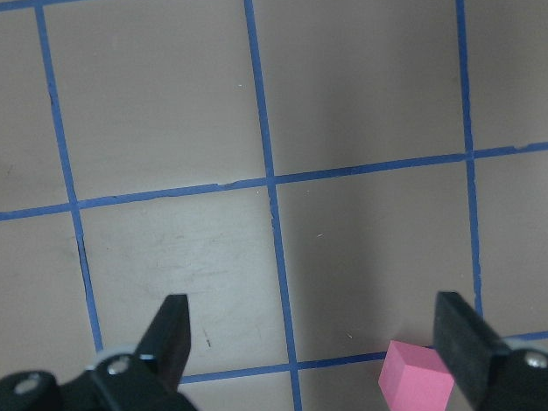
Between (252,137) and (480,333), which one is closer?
(480,333)

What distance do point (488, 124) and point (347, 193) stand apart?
0.184 metres

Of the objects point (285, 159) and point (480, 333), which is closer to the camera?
point (480, 333)

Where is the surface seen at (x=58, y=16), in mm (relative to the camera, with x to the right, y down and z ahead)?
(-246, -216, 467)

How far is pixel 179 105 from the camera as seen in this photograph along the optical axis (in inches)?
18.84

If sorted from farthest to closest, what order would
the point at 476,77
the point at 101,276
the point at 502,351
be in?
the point at 101,276 > the point at 476,77 > the point at 502,351

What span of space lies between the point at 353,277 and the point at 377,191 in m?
0.110

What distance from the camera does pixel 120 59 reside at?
473 mm

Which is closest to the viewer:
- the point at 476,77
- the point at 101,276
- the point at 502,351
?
the point at 502,351

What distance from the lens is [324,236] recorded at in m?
0.496

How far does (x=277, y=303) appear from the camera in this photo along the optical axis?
508mm

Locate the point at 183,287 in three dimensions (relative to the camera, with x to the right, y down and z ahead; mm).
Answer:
(-111, 101, 507)

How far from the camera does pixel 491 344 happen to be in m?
0.107

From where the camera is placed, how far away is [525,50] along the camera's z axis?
466 mm

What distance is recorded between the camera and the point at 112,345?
20.38 inches

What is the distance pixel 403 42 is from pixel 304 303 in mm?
331

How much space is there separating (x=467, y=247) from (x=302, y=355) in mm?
244

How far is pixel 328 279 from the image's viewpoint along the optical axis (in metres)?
0.503

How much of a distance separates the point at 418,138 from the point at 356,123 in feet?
0.249

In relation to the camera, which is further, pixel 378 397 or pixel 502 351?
pixel 378 397

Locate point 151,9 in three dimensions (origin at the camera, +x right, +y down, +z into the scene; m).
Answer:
(-0.140, -0.223, 0.465)

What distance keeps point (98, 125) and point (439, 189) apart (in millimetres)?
411

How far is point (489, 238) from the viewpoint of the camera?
0.494 m
